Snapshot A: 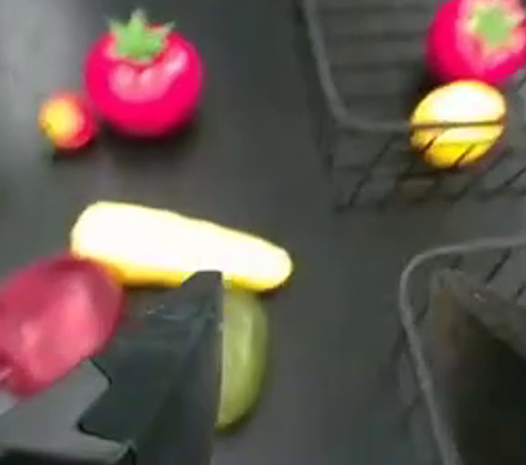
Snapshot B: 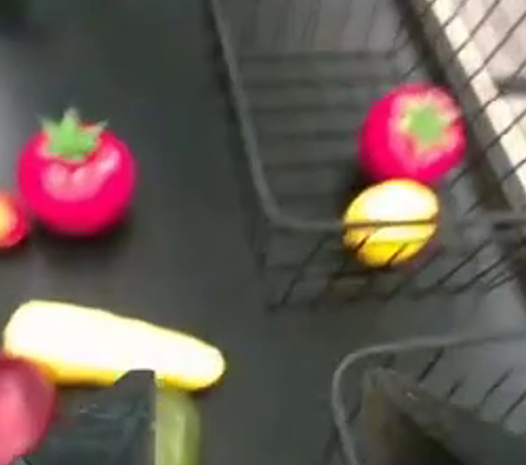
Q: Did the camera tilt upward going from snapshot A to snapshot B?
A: Yes.
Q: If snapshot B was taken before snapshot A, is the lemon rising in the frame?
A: Yes.
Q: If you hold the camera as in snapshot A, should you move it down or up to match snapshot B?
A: Up.
